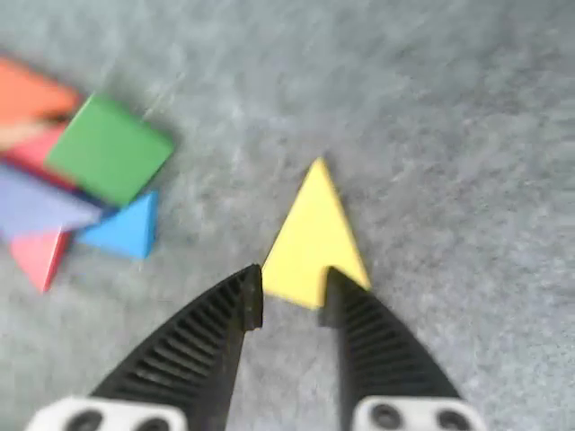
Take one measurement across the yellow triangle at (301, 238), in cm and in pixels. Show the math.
Physical size ≈ 3.9 cm
Opposite edges: (270, 251), (347, 222)
Size in pixels = √((347 - 270)² + (251 - 222)²) = 82 px
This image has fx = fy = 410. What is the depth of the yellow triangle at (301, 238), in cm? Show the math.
Distance from the camera = focal length × physical size / size in pixels = 410 × 3.9 / 82 = 19.5 cm
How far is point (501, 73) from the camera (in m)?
0.16
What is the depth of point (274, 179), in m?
0.18
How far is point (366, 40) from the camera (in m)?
0.16
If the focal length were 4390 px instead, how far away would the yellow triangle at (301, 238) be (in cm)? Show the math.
Distance from the camera = focal length × physical size / size in pixels = 4390 × 3.9 / 82 = 208.8 cm
